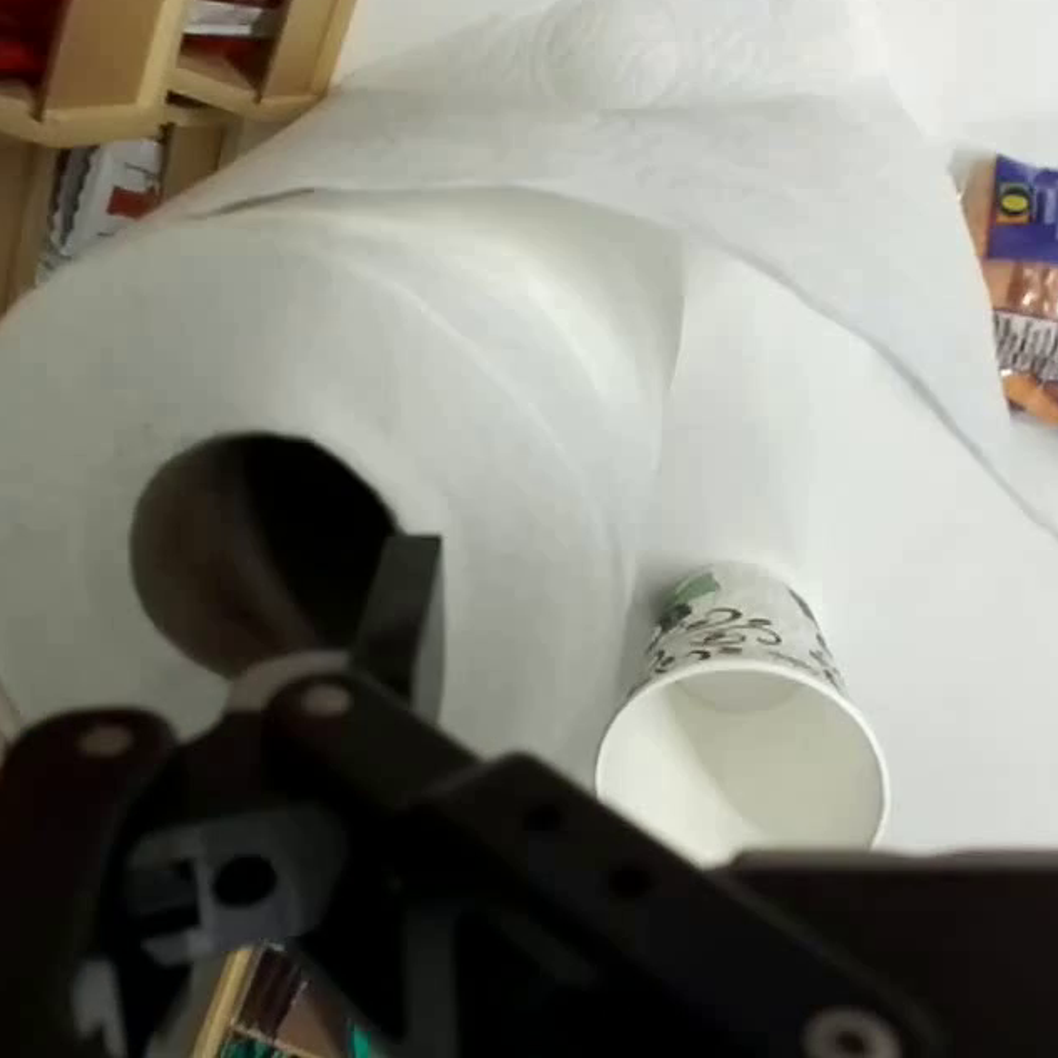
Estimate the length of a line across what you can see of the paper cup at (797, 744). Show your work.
Actual span: about 7.9 cm
Endpoints: (639, 676), (885, 783)
Span in pixels = sqrt((885 - 639)^2 + (783 - 676)^2) = 268 px
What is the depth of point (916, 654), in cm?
46.8
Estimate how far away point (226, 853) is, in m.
0.112
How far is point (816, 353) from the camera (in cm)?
44.0
